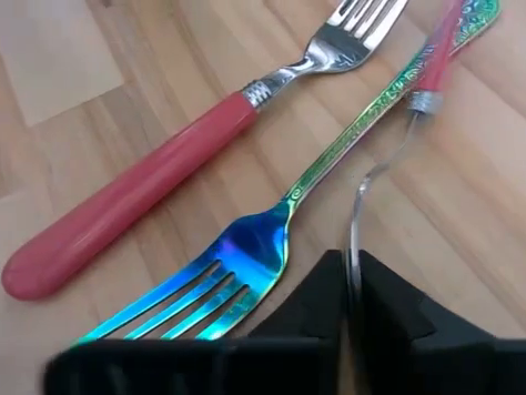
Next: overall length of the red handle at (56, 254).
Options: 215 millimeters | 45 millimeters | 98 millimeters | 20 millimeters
98 millimeters
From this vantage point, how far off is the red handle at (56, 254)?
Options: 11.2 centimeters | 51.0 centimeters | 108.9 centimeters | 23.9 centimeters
11.2 centimeters
